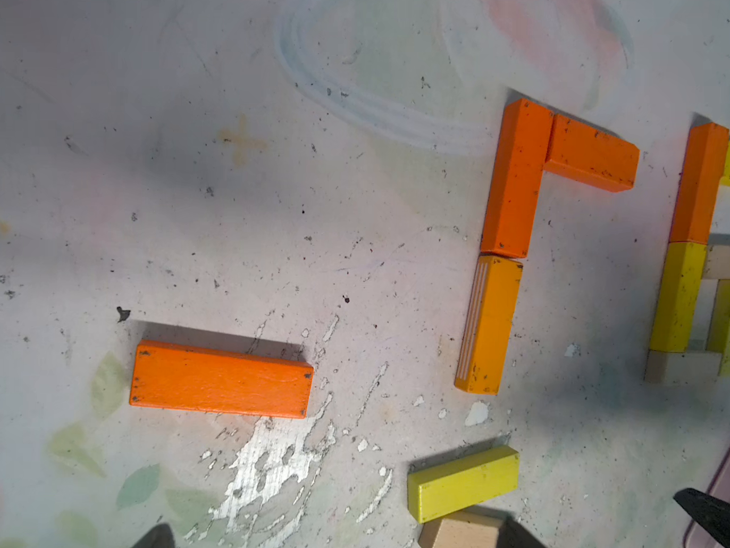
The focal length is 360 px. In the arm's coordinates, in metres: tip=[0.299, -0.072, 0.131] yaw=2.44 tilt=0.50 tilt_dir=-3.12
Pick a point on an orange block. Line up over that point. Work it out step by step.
Orange block: at (202, 379)
Where the gripper would land: (261, 399)
Error right in the image ≈ -0.029 m
Error up in the image ≈ 0.013 m
Image right, in the arm's axes = (cos(yaw), sin(yaw)) = (cos(2.44), sin(2.44)) = (-0.764, 0.645)
Image up, in the arm's axes = (-sin(yaw), cos(yaw)) = (-0.645, -0.764)
Move = error right × image right + error up × image up = -0.029 × (-0.764, 0.645) + 0.013 × (-0.645, -0.764) = (0.014, -0.029) m
New position = tip + move = (0.299, -0.072) + (0.014, -0.029) = (0.313, -0.101) m
Length of the move = √(0.014² + (-0.029)²) = 0.032 m
Lined up to begin with (within 0.02 m)? 0.032 ≥ 0.02, so no
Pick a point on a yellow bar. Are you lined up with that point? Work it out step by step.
Yellow bar: at (471, 479)
Where the gripper would land: (261, 399)
Error right in the image ≈ 0.146 m
Error up in the image ≈ -0.075 m
Image right, in the arm's axes = (cos(yaw), sin(yaw)) = (cos(2.44), sin(2.44)) = (-0.764, 0.645)
Image up, in the arm's axes = (-sin(yaw), cos(yaw)) = (-0.645, -0.764)
Move = error right × image right + error up × image up = 0.146 × (-0.764, 0.645) + (-0.075) × (-0.645, -0.764) = (-0.063, 0.151) m
New position = tip + move = (0.299, -0.072) + (-0.063, 0.151) = (0.236, 0.079) m
Length of the move = √((-0.063)² + 0.151²) = 0.164 m
Lined up (within 0.02 m)? 0.164 ≥ 0.02, so no
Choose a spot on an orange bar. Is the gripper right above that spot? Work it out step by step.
Orange bar: at (592, 158)
Where the gripper would land: (261, 399)
Error right in the image ≈ 0.231 m
Error up in the image ≈ 0.134 m
Image right, in the arm's axes = (cos(yaw), sin(yaw)) = (cos(2.44), sin(2.44)) = (-0.764, 0.645)
Image up, in the arm's axes = (-sin(yaw), cos(yaw)) = (-0.645, -0.764)
Move = error right × image right + error up × image up = 0.231 × (-0.764, 0.645) + 0.134 × (-0.645, -0.764) = (-0.263, 0.047) m
New position = tip + move = (0.299, -0.072) + (-0.263, 0.047) = (0.036, -0.025) m
Length of the move = √((-0.263)² + 0.047²) = 0.267 m
Lined up (within 0.02 m)? 0.267 ≥ 0.02, so no
